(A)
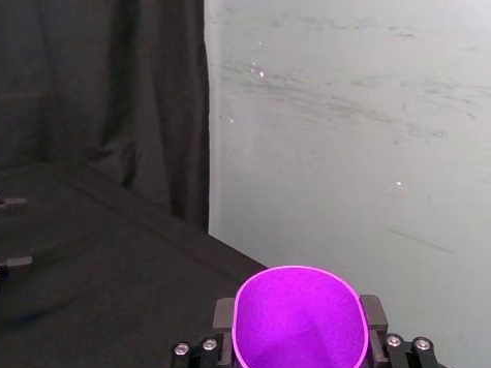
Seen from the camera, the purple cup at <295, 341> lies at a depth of 19.3 cm.
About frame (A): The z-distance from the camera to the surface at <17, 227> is 58.8 cm.
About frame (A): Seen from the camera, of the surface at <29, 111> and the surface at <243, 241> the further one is the surface at <243, 241>.
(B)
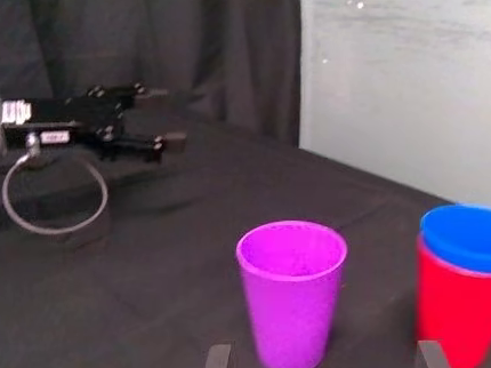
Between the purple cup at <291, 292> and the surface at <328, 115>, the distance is 78.6 cm.
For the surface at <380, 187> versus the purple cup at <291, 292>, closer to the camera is the purple cup at <291, 292>.
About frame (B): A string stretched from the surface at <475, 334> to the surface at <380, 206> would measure 24.5 cm.
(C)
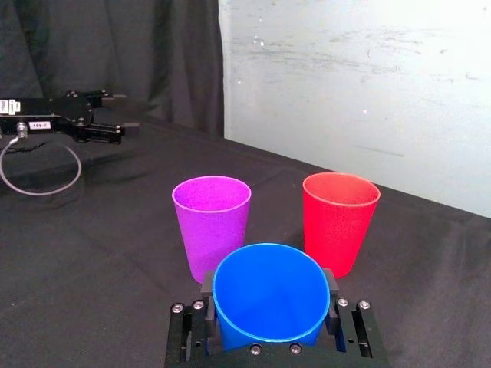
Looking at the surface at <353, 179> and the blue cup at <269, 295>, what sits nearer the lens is the blue cup at <269, 295>.
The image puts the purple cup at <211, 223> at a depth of 22.2 cm.
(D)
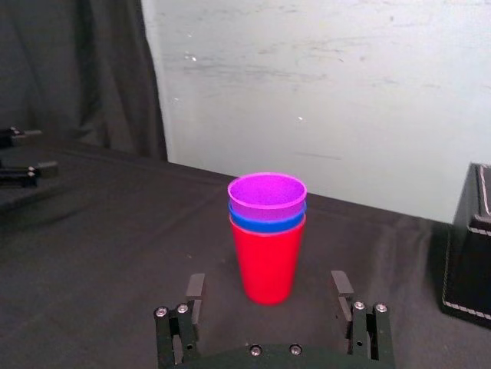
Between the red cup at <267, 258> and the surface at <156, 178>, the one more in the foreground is the red cup at <267, 258>.
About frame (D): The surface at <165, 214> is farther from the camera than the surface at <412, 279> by 12.8 cm.
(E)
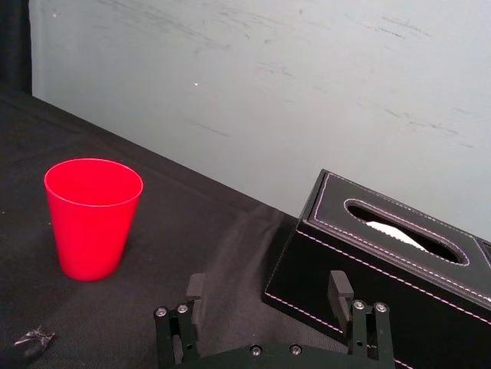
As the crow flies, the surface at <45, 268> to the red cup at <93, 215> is 8.5 cm.
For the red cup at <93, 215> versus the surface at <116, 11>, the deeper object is the surface at <116, 11>.
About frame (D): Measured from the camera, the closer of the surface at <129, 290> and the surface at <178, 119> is the surface at <129, 290>.
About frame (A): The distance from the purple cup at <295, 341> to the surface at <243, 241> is 79.5 cm.
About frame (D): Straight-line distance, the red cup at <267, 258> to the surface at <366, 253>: 14.9 cm.
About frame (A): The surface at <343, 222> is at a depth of 76.1 cm.
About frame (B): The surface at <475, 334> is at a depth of 24.7 cm.
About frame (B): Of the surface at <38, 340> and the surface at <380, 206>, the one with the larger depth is the surface at <380, 206>.
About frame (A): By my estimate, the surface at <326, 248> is 80.7 cm from the camera.
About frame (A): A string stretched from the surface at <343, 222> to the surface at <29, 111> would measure 62.1 cm.
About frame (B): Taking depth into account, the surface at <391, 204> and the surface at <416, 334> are 20.9 cm apart.
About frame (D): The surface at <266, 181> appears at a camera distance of 27.2 cm.
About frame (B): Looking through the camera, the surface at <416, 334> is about 29.9 cm away.
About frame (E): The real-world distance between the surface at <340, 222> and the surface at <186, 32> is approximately 58.6 cm.
